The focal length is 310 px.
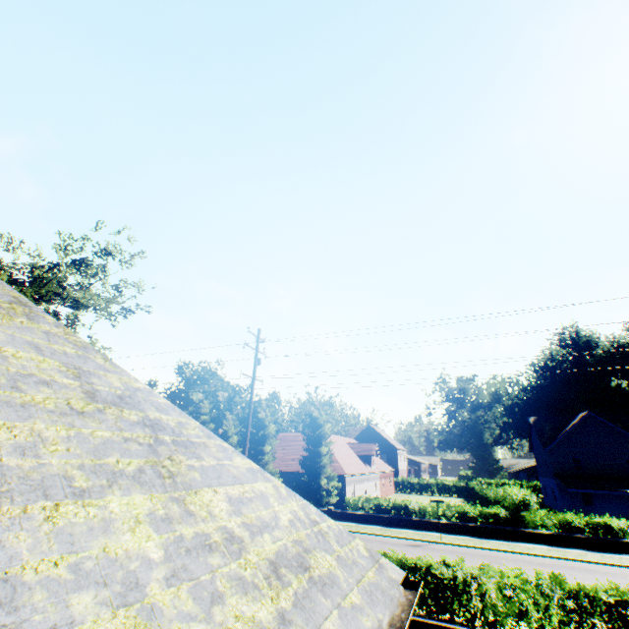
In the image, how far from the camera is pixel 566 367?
53125mm

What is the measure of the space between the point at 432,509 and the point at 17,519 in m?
29.6

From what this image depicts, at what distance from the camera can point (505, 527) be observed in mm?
22484

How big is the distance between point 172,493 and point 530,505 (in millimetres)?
30451

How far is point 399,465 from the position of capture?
58781 millimetres

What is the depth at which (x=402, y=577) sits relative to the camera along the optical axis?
4.12 m

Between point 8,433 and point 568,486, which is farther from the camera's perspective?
point 568,486

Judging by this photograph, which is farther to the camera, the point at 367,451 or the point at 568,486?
the point at 367,451

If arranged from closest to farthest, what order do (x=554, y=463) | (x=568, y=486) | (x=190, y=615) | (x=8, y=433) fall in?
(x=190, y=615), (x=8, y=433), (x=568, y=486), (x=554, y=463)

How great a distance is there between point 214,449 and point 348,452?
40.5m

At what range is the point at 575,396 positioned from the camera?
51.7 m

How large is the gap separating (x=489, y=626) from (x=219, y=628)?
487 inches

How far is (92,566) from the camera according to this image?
1.71 meters

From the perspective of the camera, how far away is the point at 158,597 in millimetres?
1809

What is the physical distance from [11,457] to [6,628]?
3.23 ft

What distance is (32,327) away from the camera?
3.39 metres

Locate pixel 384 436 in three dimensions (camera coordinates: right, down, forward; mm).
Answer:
(13483, 23477, 60344)

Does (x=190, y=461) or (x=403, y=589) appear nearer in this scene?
(x=190, y=461)

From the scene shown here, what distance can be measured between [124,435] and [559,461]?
4975 cm

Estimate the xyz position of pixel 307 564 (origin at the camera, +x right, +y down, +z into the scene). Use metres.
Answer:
(-0.07, 2.39, 3.00)

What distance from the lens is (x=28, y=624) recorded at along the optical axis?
1342 millimetres

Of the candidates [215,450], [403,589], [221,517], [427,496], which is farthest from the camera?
[427,496]

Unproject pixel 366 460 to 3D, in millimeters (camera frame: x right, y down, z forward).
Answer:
(6947, 19650, 42344)
